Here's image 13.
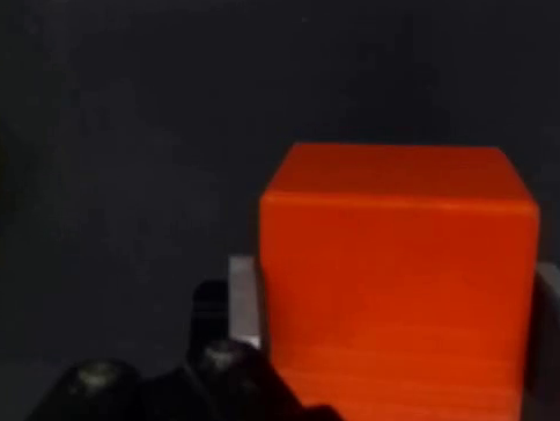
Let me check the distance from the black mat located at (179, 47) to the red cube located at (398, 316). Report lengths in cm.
~11.5 centimetres
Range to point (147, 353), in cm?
~26.4 centimetres
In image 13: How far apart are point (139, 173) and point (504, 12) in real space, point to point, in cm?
~11.2 centimetres
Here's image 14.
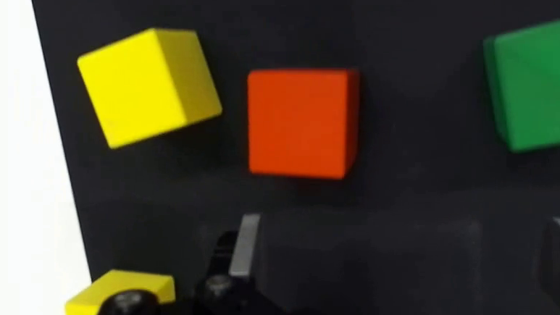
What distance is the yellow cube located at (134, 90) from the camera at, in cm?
~27.7 centimetres
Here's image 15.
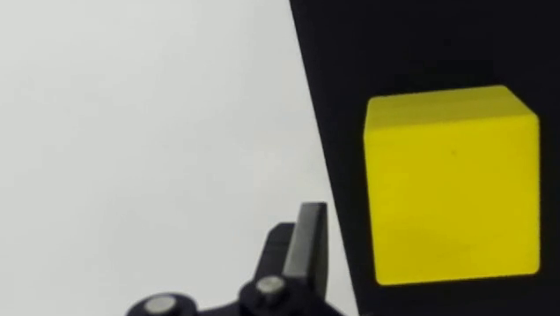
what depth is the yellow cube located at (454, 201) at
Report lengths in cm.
~18.4 centimetres
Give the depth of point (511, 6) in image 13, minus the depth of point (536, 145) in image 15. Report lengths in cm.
5.0 centimetres
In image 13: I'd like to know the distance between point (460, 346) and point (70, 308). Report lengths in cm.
~14.5 centimetres
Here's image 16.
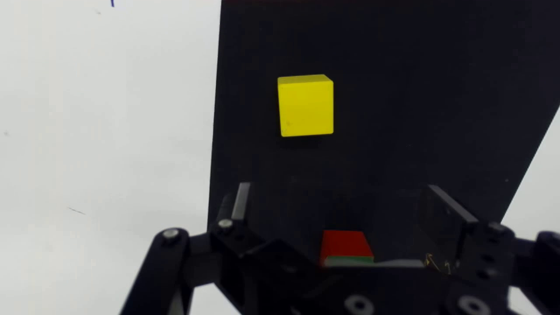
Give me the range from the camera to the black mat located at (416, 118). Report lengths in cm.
~35.0 centimetres
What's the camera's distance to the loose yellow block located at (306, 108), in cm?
~29.1 centimetres
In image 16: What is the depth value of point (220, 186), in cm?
~37.8 centimetres
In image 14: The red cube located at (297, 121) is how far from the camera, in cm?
~25.6 centimetres
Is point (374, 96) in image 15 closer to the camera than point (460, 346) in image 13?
no
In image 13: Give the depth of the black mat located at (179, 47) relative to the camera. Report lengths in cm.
~24.0 centimetres
